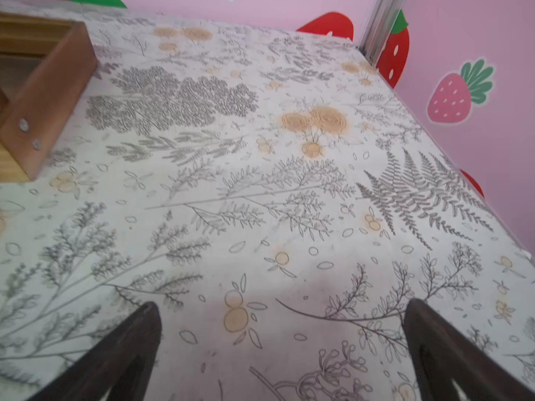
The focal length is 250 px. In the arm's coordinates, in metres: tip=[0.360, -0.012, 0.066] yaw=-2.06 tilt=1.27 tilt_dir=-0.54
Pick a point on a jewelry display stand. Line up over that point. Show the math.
Jewelry display stand: pixel (46, 85)
Where the gripper would land: (267, 350)
Error right in the image ≈ -0.171 m
Error up in the image ≈ 0.136 m
Image right, in the arm's axes = (cos(yaw), sin(yaw)) = (cos(-2.06), sin(-2.06)) = (-0.470, -0.883)
Image up, in the arm's axes = (-sin(yaw), cos(yaw)) = (0.883, -0.470)
Move = error right × image right + error up × image up = -0.171 × (-0.470, -0.883) + 0.136 × (0.883, -0.470) = (0.200, 0.087) m
Goal = tip + move = (0.360, -0.012) + (0.200, 0.087) = (0.560, 0.075) m
Length of the move = √(0.200² + 0.087²) = 0.218 m
Lined up before moving (within 0.02 m)? 0.218 ≥ 0.02, so no
